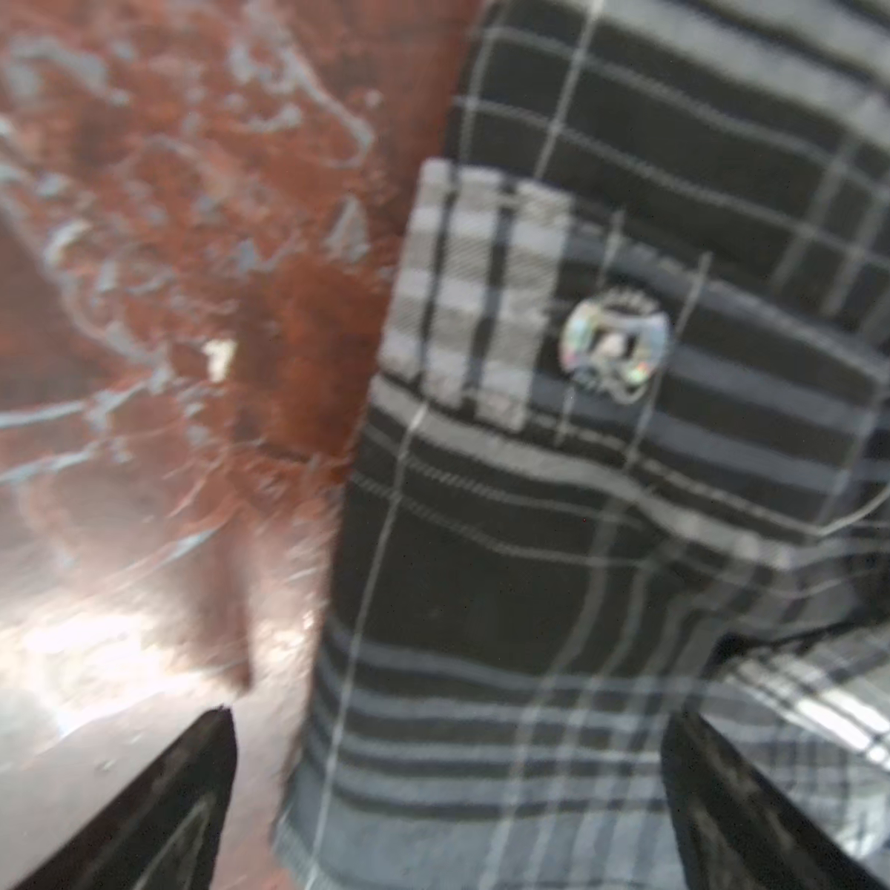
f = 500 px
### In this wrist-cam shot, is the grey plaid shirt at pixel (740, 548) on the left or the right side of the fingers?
right

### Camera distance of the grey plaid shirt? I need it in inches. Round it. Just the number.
3

